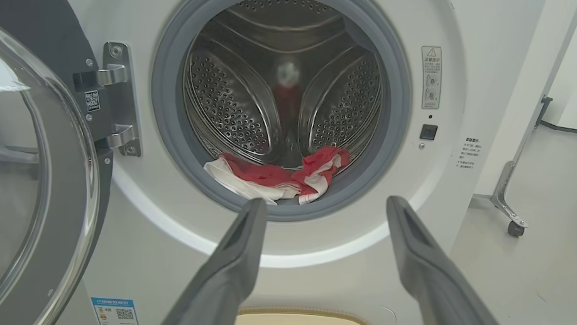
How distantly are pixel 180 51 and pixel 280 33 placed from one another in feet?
1.024

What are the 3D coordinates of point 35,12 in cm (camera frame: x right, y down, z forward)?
(-19.4, -11.5, 25.1)

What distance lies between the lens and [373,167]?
0.414 meters

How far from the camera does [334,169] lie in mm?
433

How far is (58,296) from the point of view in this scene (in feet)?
0.811

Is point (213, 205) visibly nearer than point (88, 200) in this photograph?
No

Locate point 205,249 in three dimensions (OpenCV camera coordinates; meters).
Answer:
(-0.118, 0.125, 0.452)

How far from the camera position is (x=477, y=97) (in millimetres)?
360

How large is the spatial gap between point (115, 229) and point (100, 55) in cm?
22.7

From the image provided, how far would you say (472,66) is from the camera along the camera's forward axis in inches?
13.67

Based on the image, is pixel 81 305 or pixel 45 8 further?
pixel 81 305

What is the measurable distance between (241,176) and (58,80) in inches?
10.01

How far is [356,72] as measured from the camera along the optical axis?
65.6 centimetres

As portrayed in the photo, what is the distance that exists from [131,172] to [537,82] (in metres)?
1.168

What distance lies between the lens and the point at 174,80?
0.369 m

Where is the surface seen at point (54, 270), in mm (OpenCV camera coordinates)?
(-184, 86, 254)

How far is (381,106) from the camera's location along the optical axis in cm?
39.5

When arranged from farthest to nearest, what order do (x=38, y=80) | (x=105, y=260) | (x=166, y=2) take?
(x=105, y=260), (x=166, y=2), (x=38, y=80)

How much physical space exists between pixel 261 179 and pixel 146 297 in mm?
260

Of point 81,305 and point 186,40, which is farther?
point 81,305

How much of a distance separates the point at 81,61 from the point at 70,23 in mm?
35

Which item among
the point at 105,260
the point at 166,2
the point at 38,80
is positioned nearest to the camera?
the point at 38,80

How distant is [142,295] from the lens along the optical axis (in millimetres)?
485
